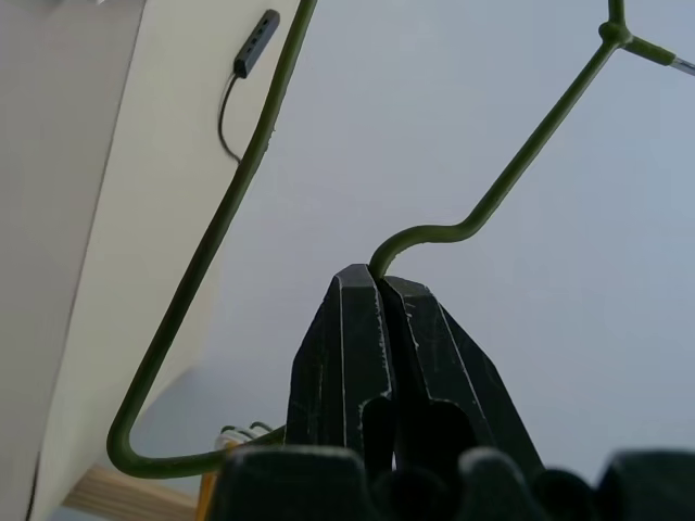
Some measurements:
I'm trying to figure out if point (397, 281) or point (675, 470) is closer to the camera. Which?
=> Point (675, 470).
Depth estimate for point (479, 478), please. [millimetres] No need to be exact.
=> 51 mm.
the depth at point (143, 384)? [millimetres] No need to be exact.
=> 97 mm.
